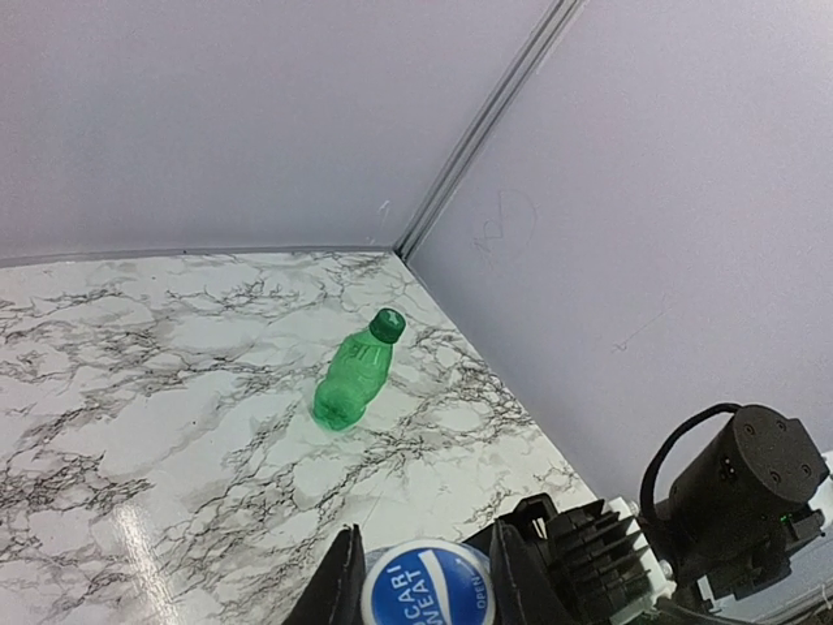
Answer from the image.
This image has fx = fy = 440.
Question: If the blue cap @ column 427, row 589 were picked up and set down right beside the green bottle @ column 349, row 384, would it have moved mostly toward the camera or away from the camera?
Answer: away from the camera

Question: Under the convention that brightness falls off with distance from the lens in a depth image, which object shows up more dimly, the blue cap @ column 427, row 589 or the green bottle @ column 349, row 384?
Answer: the green bottle

